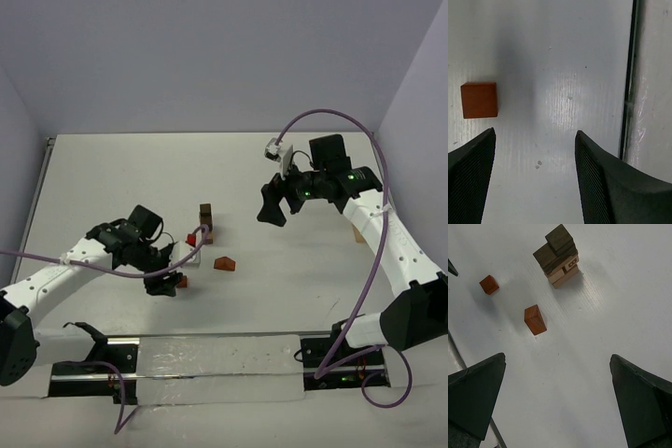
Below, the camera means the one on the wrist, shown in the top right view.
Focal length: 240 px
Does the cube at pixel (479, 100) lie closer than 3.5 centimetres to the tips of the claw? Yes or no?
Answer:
no
